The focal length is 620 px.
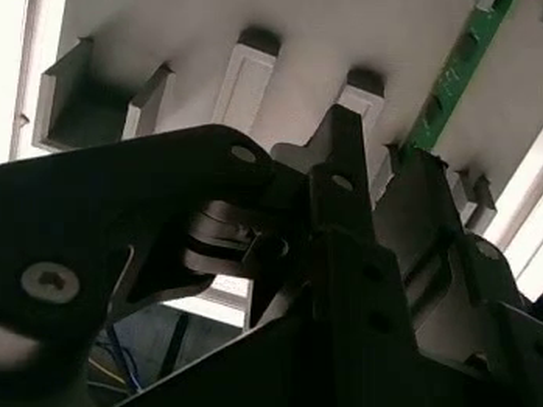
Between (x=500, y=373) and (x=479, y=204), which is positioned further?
(x=479, y=204)

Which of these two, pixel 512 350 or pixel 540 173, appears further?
pixel 540 173

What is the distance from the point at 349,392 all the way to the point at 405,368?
11 mm

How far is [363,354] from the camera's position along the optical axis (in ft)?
0.251

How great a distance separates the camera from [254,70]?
0.826 feet

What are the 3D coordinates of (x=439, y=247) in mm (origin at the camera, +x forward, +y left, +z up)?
(127, -35, -9)

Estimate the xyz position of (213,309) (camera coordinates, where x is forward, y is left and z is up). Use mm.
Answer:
(347, 31, -59)

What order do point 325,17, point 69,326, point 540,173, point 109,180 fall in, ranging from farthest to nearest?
1. point 540,173
2. point 325,17
3. point 109,180
4. point 69,326

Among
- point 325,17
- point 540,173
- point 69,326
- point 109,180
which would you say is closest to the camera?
point 69,326

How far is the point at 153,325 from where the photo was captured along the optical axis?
4.820 ft

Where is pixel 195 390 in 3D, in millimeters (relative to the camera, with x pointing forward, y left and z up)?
(73, 9, -22)

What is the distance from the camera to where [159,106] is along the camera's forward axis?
272mm

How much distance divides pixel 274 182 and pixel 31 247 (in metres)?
0.050

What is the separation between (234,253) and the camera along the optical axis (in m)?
0.114

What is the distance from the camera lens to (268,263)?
11.6cm

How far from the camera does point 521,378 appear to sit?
83 mm

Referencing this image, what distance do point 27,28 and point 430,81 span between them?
173 mm

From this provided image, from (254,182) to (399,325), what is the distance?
3.9 centimetres

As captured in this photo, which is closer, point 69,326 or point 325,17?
point 69,326

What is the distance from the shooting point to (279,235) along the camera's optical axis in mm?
116

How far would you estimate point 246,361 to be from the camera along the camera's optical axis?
0.079 m

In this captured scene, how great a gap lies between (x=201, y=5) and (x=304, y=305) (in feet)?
0.607

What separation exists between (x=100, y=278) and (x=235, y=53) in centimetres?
18.1
